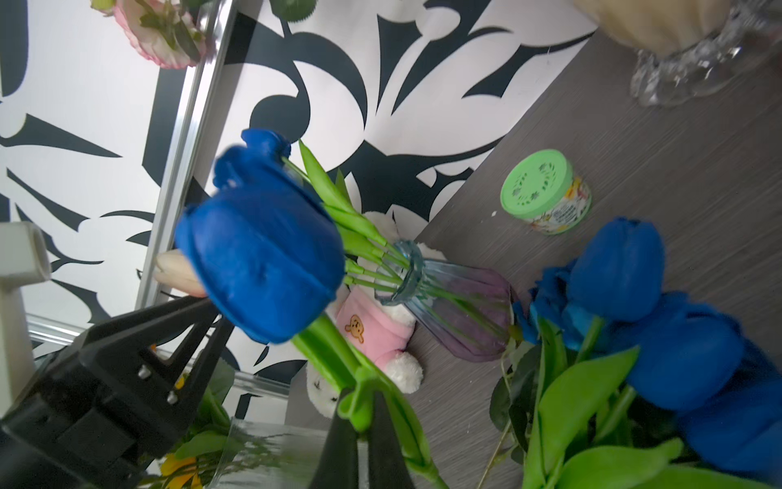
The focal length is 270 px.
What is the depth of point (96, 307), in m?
0.599
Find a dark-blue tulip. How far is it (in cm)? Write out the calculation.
Position in the image: (615, 286)
Edge pixels: (608, 318), (628, 220)
Span in the image = sqrt((628 - 608)^2 + (318 - 220)^2) = 100 px
True span: about 4.4 cm
Depth = focal length * true span / span in the image = 270 * 4.4 / 100 = 11.9 cm
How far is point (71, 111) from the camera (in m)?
0.390
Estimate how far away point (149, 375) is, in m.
0.151
